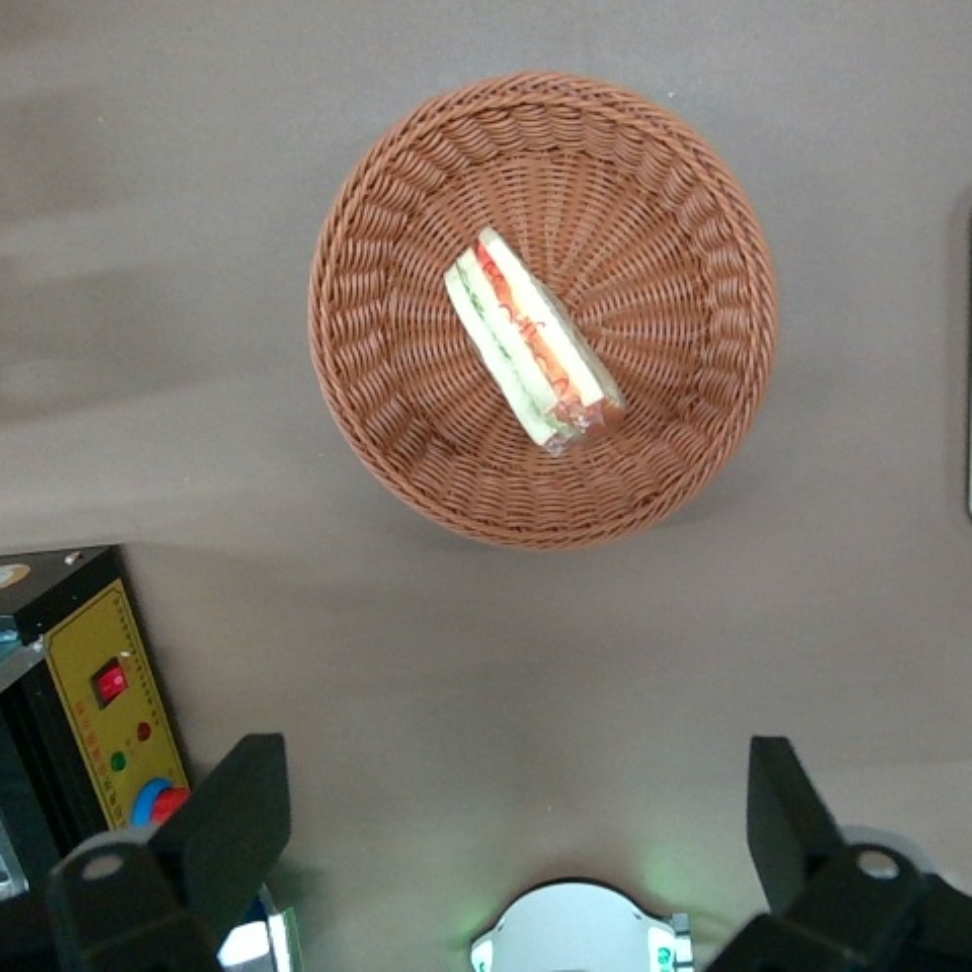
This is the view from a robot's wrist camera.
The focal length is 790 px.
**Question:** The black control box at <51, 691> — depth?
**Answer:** 50.5 cm

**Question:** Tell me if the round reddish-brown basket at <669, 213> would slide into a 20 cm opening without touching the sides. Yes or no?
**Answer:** No

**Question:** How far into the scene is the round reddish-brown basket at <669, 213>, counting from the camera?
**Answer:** 50.7 cm

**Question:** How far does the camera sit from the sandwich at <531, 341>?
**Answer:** 45.0 cm

